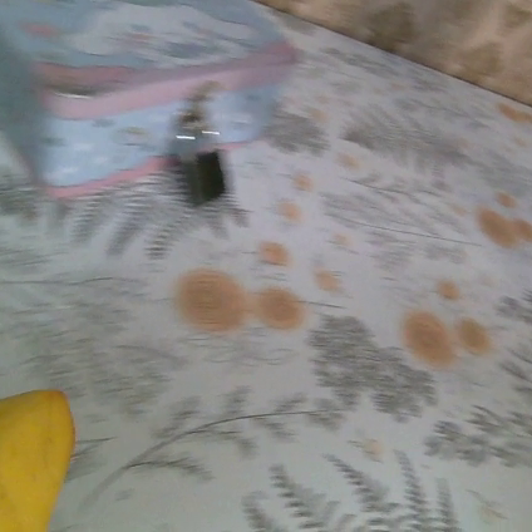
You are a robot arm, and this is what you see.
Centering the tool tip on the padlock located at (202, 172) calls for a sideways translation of 7 cm left.
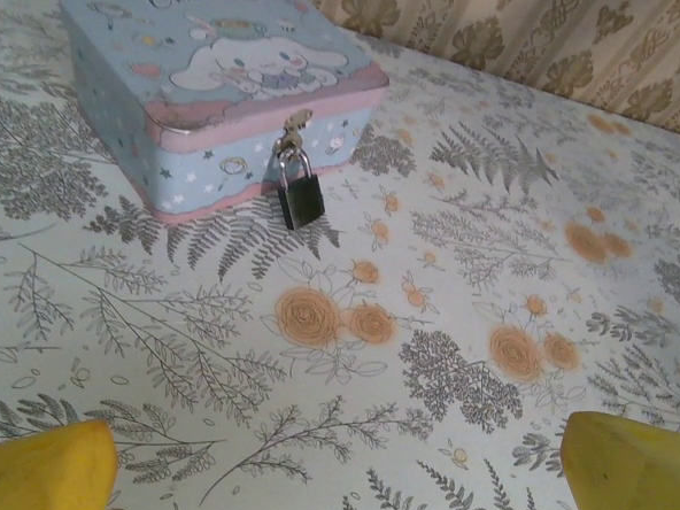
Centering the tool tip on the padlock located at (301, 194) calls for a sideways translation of 2 cm left.
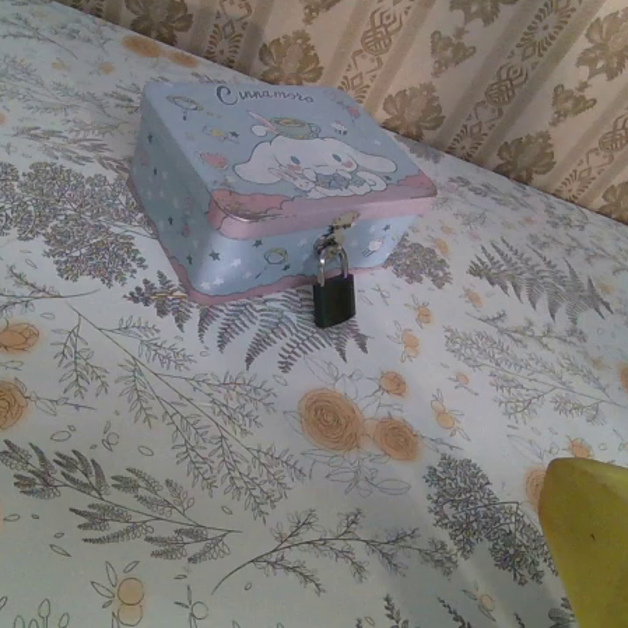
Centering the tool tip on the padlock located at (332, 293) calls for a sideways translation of 5 cm right.
